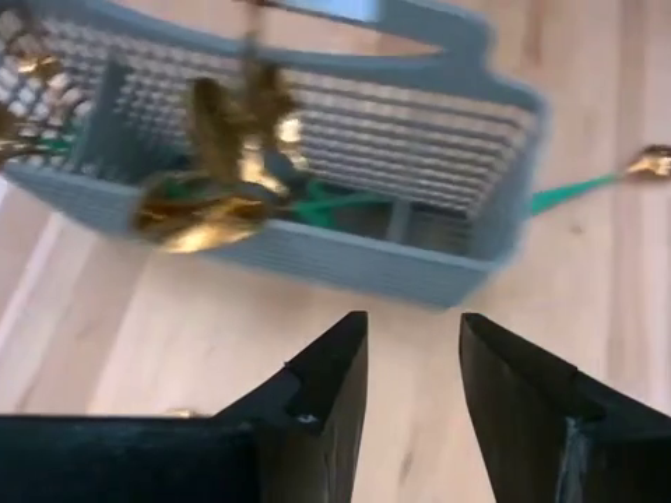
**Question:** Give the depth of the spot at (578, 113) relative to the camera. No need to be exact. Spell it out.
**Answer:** forty centimetres

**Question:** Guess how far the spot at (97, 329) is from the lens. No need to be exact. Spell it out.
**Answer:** thirty-five centimetres

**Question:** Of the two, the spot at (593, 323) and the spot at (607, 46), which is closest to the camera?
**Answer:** the spot at (593, 323)

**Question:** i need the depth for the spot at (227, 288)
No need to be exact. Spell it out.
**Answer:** thirty-six centimetres

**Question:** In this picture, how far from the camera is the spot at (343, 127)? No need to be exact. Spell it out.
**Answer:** twenty-nine centimetres

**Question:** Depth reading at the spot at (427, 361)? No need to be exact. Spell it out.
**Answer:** thirty-four centimetres

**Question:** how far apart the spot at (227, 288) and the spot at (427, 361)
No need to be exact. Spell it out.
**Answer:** sixteen centimetres

